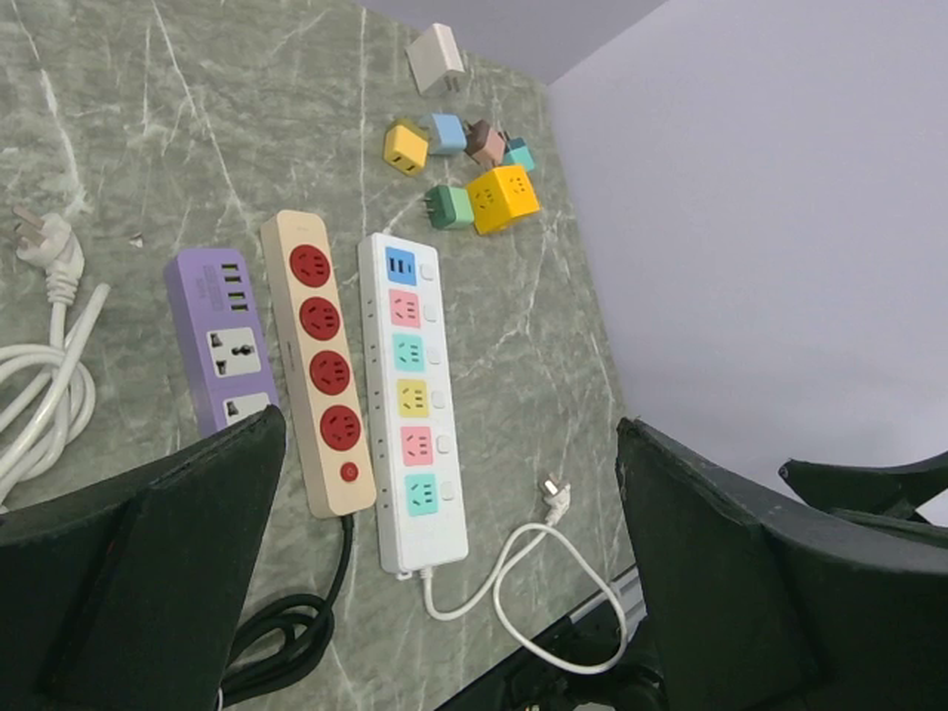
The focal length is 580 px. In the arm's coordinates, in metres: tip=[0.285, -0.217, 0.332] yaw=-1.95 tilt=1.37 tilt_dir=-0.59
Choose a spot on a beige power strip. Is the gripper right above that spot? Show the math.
Beige power strip: pixel (317, 363)
Going straight down, the gripper lands at: (105, 525)
Gap right in the image ≈ 0.110 m
Gap up in the image ≈ 0.131 m
Image right, in the arm's axes = (cos(yaw), sin(yaw)) = (cos(-1.95), sin(-1.95)) = (-0.370, -0.929)
Image up, in the arm's axes = (-sin(yaw), cos(yaw)) = (0.929, -0.370)
Move = gap right × image right + gap up × image up = 0.110 × (-0.370, -0.929) + 0.131 × (0.929, -0.370) = (0.081, -0.151) m
Target = tip + move = (0.285, -0.217) + (0.081, -0.151) = (0.366, -0.368) m
Distance to move = √(0.081² + (-0.151)²) = 0.171 m
Lined up (within 0.02 m)? 0.171 ≥ 0.02, so no
